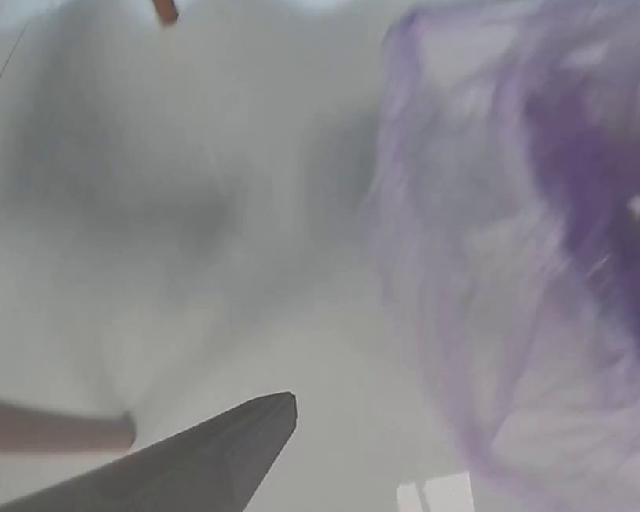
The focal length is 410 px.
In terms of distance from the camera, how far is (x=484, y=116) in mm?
132

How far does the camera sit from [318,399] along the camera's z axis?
337mm

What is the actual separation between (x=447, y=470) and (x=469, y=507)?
3.8 centimetres

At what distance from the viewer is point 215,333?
356 millimetres

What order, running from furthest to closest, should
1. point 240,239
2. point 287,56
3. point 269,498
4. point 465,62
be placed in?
1. point 287,56
2. point 240,239
3. point 269,498
4. point 465,62

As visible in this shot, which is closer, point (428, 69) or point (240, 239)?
point (428, 69)

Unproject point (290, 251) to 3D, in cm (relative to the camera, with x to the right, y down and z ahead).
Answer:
(-2.6, -0.4, 37.4)

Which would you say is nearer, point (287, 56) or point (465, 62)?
point (465, 62)

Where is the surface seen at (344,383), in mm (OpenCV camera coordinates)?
(16, 105, 339)

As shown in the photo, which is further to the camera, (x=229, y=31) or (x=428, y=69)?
(x=229, y=31)

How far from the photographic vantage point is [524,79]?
0.433 ft

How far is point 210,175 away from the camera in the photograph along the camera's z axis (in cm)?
39.7

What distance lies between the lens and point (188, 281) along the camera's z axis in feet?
1.213

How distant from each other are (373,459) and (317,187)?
0.243 meters

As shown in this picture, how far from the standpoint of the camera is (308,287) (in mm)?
364

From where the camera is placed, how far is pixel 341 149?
400 mm

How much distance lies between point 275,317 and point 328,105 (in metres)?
0.218

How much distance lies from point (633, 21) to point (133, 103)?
1.496 ft

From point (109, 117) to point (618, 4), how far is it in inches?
18.21

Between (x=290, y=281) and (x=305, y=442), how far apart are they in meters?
0.133

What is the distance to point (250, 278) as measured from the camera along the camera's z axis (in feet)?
1.209

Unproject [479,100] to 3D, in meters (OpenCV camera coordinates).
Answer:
(0.056, -0.057, 0.133)

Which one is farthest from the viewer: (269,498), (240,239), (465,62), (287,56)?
(287,56)
